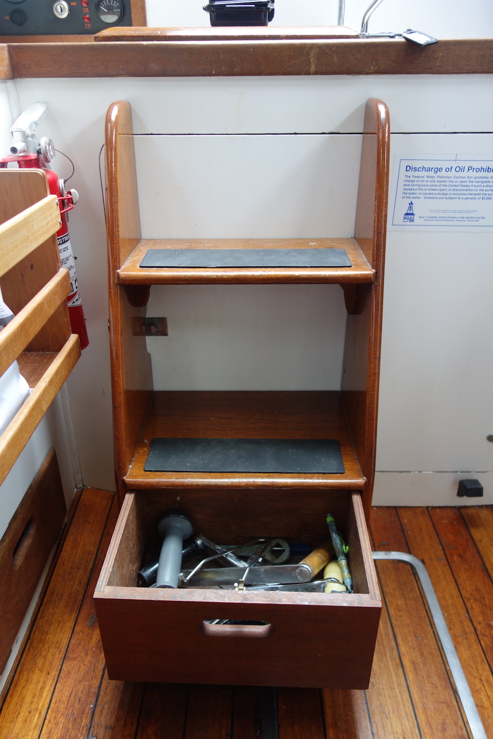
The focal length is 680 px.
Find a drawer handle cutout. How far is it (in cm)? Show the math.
Location: (237, 630)
Edge pixels: (200, 629), (273, 630)
Size in the image = sqrt((273 - 200)^2 + (630 - 629)^2) = 73 px
Actual size ≈ 10.2 cm
Distance from the camera = focal length * actual size / size in the image = 680 * 10.2 / 73 = 95.0 cm
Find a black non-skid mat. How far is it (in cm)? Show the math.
Location: (245, 259)
Edge pixels: (142, 260), (347, 257)
Size in the image = sqrt((347 - 142)^2 + (260 - 257)^2) = 205 px
Actual size ≈ 34.1 cm
Distance from the camera = focal length * actual size / size in the image = 680 * 34.1 / 205 = 113.1 cm
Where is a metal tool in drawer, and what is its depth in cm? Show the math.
Location: (260, 572)
Edge pixels: (179, 582), (328, 562)
Size in the image = sqrt((328 - 179)^2 + (582 - 562)^2) = 150 px
Actual size ≈ 25.6 cm
Distance from the camera = focal length * actual size / size in the image = 680 * 25.6 / 150 = 116.1 cm
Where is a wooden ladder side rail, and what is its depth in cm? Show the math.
Location: (367, 296)
Edge pixels: (367, 518), (376, 101)
Size in the image = sqrt((376 - 367)^2 + (518 - 101)^2) = 417 px
Actual size ≈ 68.9 cm
Distance from the camera = focal length * actual size / size in the image = 680 * 68.9 / 417 = 112.4 cm
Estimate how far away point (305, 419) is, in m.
1.31
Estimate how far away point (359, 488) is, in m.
1.13
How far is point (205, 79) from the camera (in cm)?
113.3
